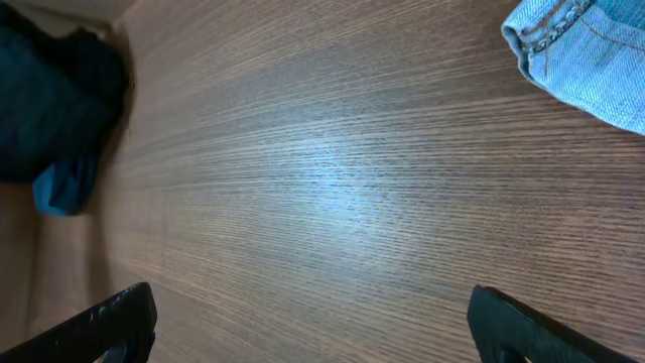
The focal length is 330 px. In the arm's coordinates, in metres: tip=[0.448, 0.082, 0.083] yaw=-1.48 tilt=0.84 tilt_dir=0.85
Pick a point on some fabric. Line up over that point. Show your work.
Fabric: pixel (576, 38)
Spot straight below the gripper: (430, 269)
Error right in the picture ≈ 0.068 m
Error up in the picture ≈ 0.093 m
Picture right, in the arm's axes = (cos(yaw), sin(yaw)) = (cos(-1.48), sin(-1.48)) = (0.091, -0.996)
Picture up, in the arm's axes = (-sin(yaw), cos(yaw)) = (0.996, 0.091)
Move = error right × picture right + error up × picture up = 0.068 × (0.091, -0.996) + 0.093 × (0.996, 0.091) = (0.099, -0.059) m
Goal = tip + move = (0.448, 0.082) + (0.099, -0.059) = (0.547, 0.023) m
Distance to move = √(0.099² + (-0.059)²) = 0.115 m
Lined up before moving (within 0.02 m)? 0.115 ≥ 0.02, so no
